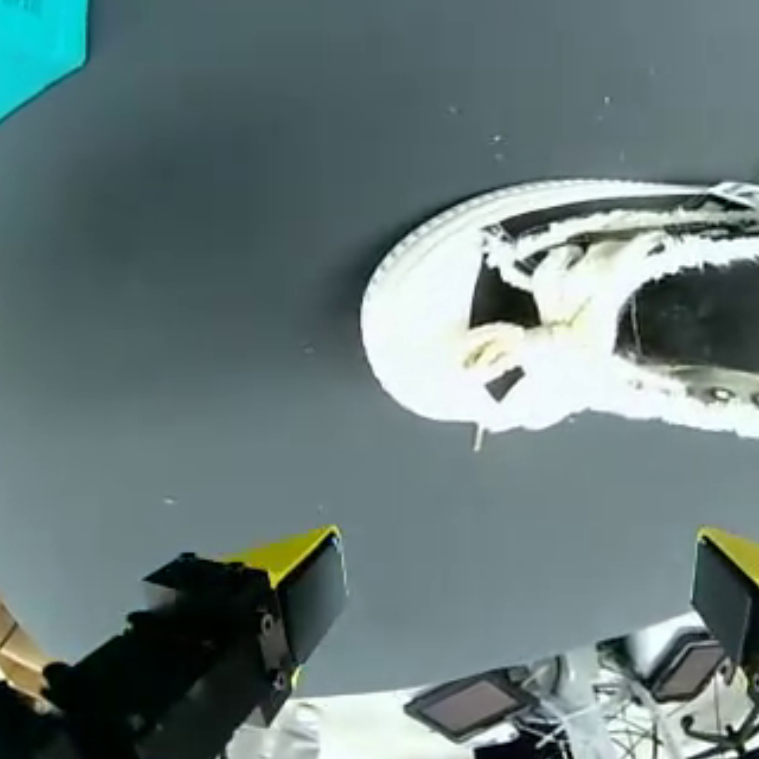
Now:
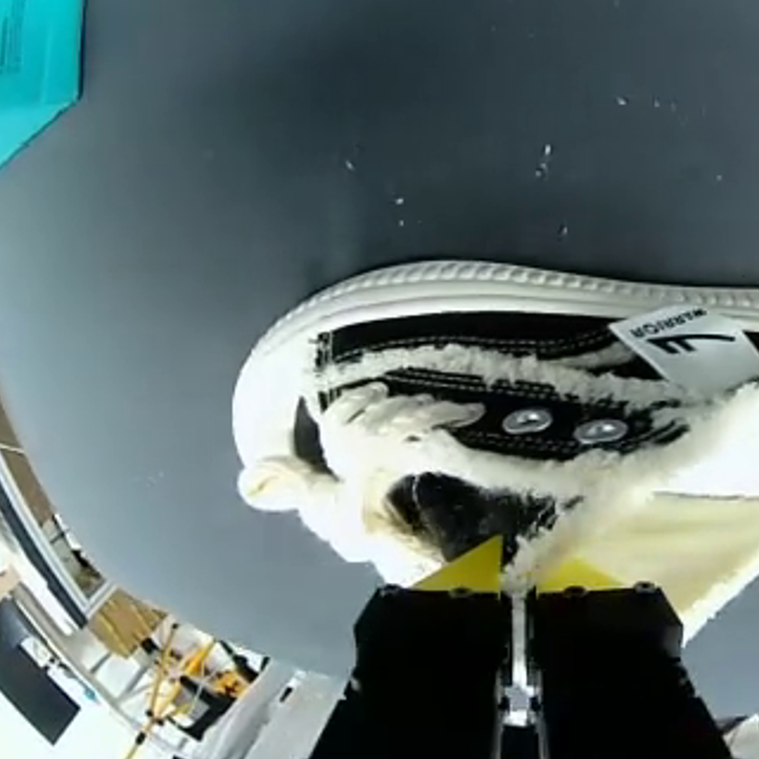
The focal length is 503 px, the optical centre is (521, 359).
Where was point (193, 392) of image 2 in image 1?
[234, 360]
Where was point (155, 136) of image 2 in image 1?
[204, 78]
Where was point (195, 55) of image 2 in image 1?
[266, 0]
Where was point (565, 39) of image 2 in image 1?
[617, 14]
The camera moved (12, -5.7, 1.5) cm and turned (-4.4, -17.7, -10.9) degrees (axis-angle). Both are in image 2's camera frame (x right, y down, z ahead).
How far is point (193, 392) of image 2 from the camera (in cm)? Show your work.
Match in image 1: (234, 360)
Lens distortion: too large to triangulate
Depth by eye ≈ 24.0 cm
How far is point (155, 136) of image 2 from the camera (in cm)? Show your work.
Match in image 1: (204, 78)
Lens distortion: too large to triangulate
Depth by eye ≈ 18.3 cm
